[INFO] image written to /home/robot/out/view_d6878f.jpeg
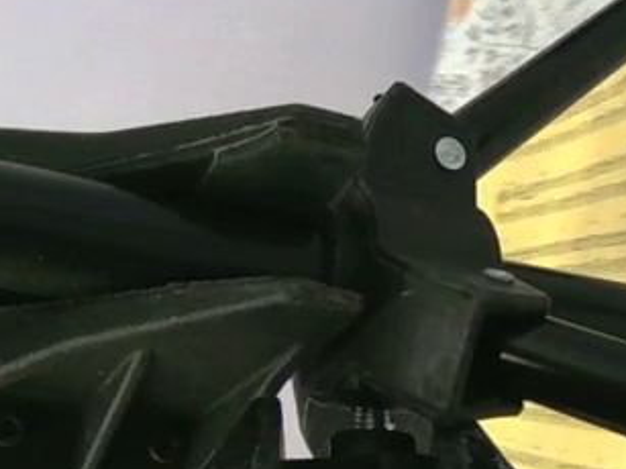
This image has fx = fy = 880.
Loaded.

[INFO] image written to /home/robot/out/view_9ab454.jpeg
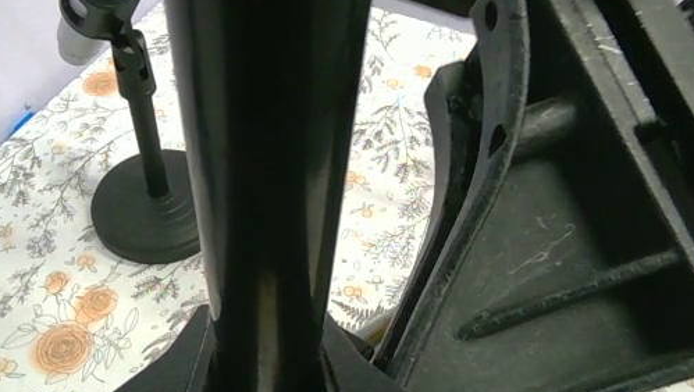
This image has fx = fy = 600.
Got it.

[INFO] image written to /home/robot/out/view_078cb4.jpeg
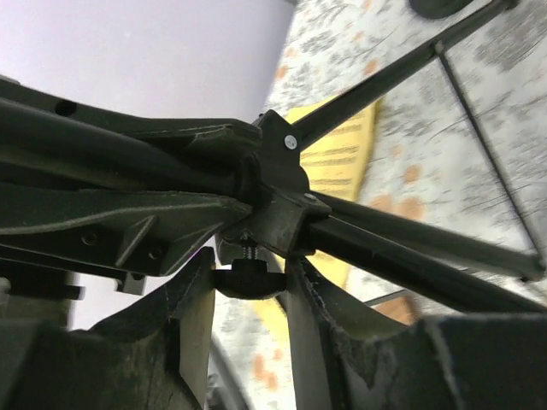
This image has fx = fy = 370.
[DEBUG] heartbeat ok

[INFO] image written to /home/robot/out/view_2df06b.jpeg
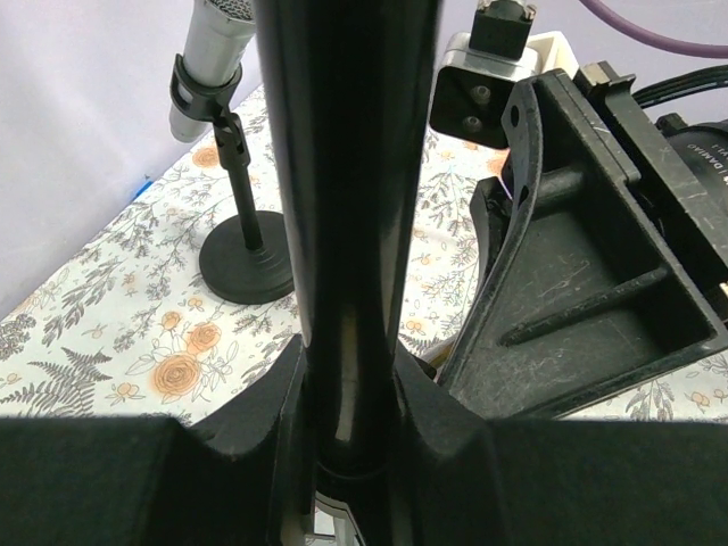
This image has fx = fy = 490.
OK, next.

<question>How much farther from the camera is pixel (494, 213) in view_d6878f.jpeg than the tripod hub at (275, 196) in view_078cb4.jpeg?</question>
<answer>17.9 inches</answer>
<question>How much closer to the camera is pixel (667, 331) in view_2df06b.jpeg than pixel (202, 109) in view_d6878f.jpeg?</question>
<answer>23.3 inches</answer>
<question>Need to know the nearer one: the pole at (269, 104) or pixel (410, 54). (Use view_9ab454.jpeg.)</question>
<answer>The pole at (269, 104)</answer>
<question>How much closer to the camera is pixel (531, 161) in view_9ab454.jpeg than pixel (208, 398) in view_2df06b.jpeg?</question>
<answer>10.2 inches</answer>
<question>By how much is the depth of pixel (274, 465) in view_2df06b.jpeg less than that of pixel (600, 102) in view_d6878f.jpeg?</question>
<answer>16.4 inches</answer>
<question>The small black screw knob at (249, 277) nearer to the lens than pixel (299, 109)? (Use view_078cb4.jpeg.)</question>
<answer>Yes</answer>
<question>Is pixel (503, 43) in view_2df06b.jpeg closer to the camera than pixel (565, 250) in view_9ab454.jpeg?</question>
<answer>No</answer>
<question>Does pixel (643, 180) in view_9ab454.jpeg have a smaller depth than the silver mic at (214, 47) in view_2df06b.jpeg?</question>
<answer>Yes</answer>
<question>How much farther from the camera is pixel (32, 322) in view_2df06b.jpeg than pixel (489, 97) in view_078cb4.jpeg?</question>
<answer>4.4 inches</answer>
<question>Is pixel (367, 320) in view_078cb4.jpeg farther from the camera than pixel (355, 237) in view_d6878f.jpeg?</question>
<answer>No</answer>
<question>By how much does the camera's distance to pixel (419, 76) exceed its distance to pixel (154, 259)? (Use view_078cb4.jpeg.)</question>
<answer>9.6 inches</answer>
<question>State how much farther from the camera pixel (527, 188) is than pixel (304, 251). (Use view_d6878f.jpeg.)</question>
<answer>16.1 inches</answer>
